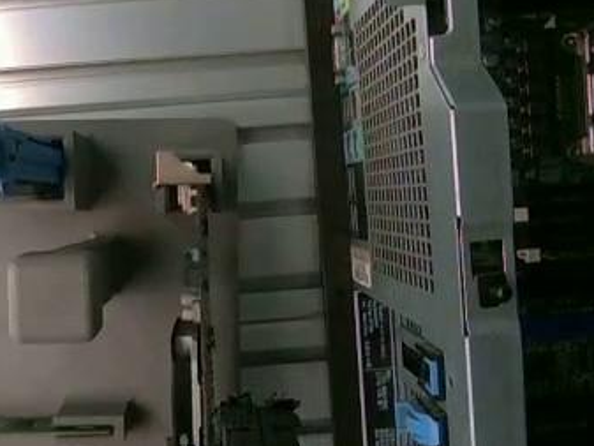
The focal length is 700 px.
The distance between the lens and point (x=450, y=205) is 8 in.
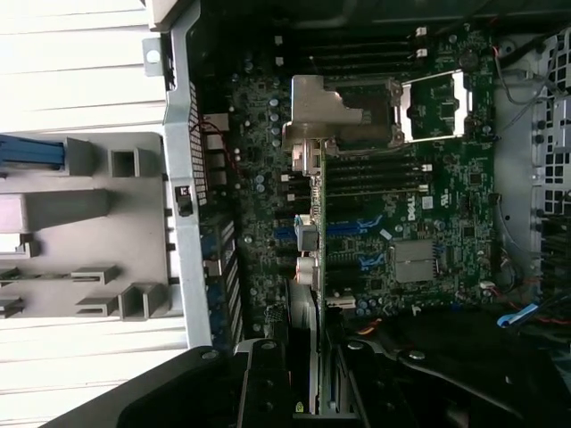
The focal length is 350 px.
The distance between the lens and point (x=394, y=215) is 15 in.
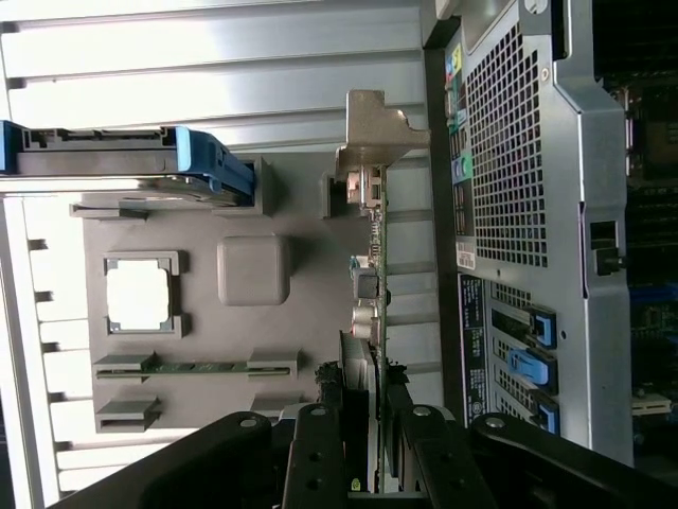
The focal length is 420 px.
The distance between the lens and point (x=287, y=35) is 12 in.
